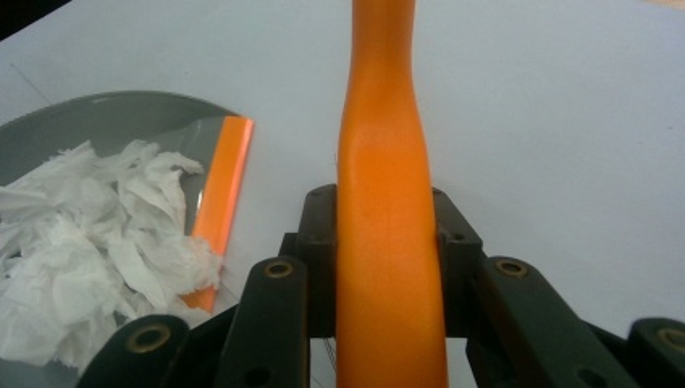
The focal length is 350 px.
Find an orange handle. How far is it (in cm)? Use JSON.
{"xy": [391, 324], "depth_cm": 7.0}
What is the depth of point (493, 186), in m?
0.175
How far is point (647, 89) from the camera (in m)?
0.191
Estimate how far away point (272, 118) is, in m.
0.221
